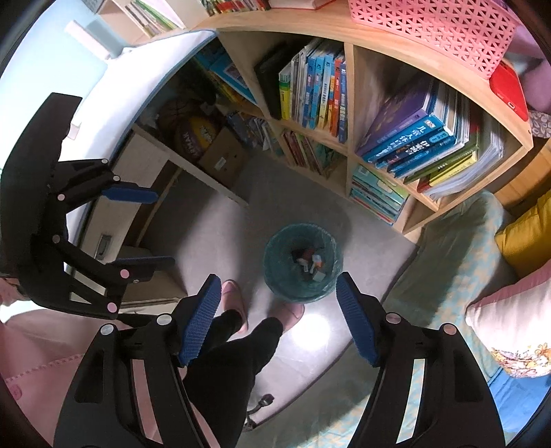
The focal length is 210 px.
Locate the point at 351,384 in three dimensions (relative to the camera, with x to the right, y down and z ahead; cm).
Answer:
(20.3, 44.6, 43.8)

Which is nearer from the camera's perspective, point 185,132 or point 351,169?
point 351,169

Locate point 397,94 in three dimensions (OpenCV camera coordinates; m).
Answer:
(0.299, -0.328, 0.395)

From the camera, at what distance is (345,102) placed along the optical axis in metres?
0.356

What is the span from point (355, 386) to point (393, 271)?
48.6 centimetres

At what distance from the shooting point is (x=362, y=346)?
0.074 metres

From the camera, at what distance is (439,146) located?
0.892ft

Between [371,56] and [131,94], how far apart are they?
0.437 metres

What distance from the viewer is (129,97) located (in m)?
0.264

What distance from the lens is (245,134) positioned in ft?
2.921

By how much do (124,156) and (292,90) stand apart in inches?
16.05

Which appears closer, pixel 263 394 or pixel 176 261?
pixel 263 394

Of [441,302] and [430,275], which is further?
[430,275]

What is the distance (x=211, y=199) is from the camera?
102.0cm

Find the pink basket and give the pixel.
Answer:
[434, 31]

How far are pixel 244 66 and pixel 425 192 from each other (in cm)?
53.3

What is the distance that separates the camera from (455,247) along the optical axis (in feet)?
1.305

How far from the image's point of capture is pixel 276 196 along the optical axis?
0.940m
